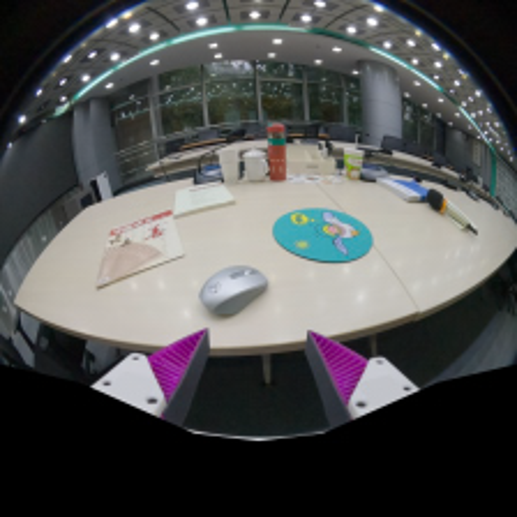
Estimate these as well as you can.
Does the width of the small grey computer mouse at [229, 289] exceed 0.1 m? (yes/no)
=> No.
